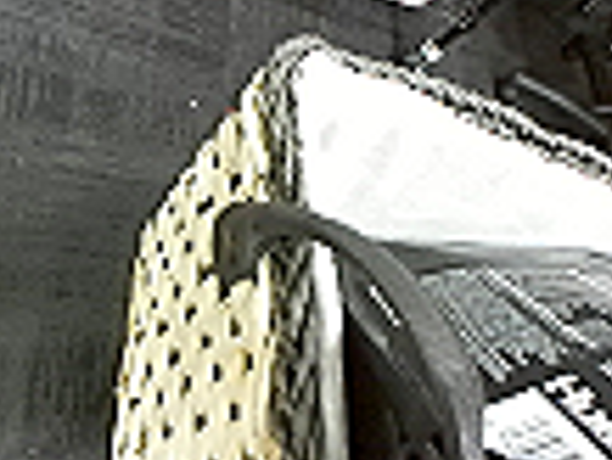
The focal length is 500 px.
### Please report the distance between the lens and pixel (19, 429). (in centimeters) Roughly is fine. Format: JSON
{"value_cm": 69}

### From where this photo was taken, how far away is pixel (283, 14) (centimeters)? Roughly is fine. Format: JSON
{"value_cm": 106}

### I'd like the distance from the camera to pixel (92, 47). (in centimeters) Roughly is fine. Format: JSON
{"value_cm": 86}

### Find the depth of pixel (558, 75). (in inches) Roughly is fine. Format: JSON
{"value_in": 59}

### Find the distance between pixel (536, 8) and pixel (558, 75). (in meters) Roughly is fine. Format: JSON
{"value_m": 0.22}

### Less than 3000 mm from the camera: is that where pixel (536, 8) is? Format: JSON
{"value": true}

